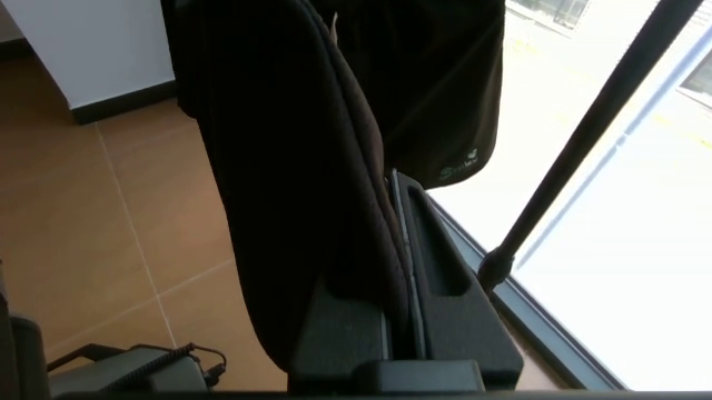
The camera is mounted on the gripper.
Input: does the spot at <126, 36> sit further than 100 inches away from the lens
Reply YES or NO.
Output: NO
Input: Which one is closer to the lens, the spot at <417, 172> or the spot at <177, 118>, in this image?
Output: the spot at <417, 172>
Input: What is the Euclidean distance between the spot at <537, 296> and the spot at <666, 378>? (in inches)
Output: 15.2 inches
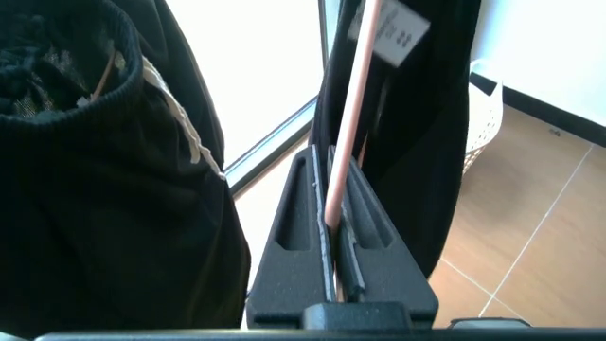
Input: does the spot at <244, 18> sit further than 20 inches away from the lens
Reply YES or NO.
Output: YES
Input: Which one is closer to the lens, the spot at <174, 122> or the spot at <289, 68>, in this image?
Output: the spot at <174, 122>
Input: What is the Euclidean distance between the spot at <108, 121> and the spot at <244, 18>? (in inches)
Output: 36.8 inches
